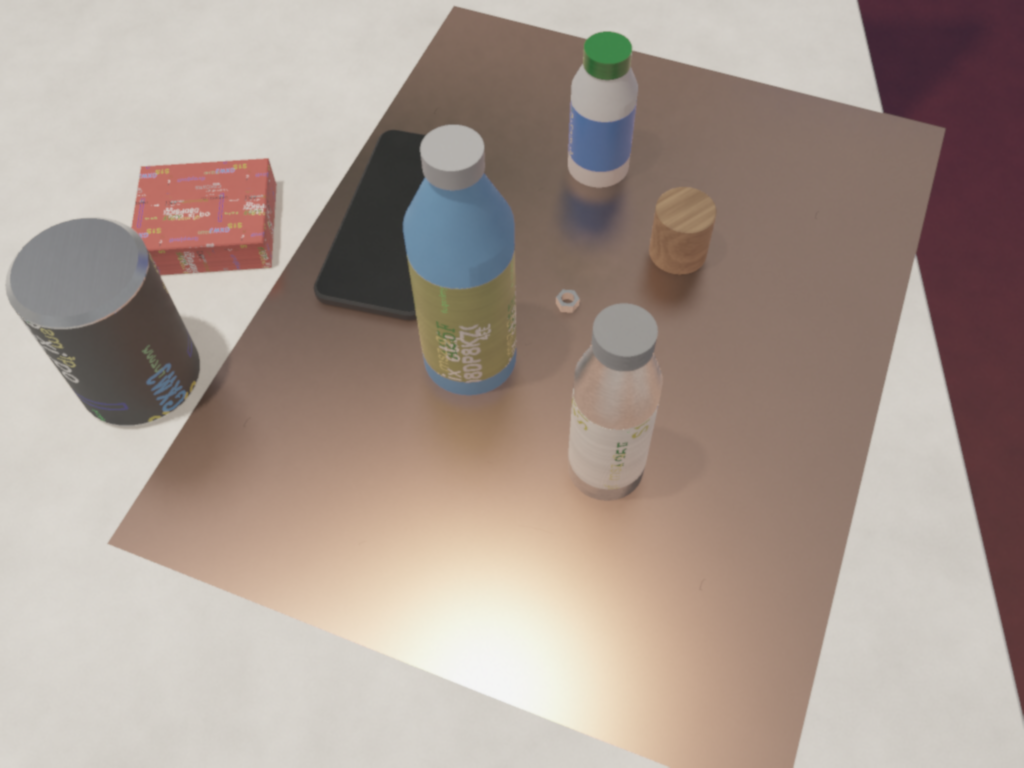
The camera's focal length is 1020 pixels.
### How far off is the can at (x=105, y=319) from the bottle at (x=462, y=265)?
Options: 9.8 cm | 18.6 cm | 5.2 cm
18.6 cm

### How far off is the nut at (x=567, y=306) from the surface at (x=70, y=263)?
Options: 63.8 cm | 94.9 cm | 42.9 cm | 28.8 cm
28.8 cm

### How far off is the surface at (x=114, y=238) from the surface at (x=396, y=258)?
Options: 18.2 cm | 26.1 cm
18.2 cm

